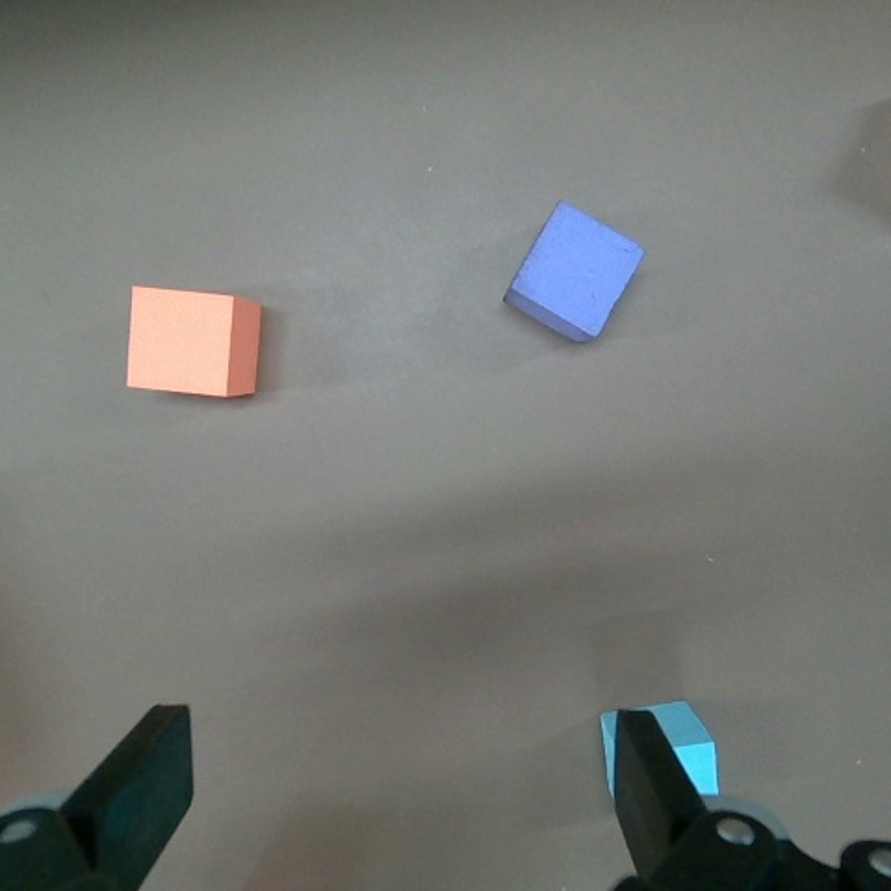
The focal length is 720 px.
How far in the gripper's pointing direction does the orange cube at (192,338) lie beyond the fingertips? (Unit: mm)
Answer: 265
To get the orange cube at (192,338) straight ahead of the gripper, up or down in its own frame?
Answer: up
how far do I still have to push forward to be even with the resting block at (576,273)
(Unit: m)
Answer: 0.267
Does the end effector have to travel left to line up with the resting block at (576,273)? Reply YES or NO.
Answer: NO
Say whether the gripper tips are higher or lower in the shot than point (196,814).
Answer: higher
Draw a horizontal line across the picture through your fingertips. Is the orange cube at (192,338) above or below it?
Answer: above
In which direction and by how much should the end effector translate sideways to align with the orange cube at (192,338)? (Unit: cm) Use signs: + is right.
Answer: -14.2
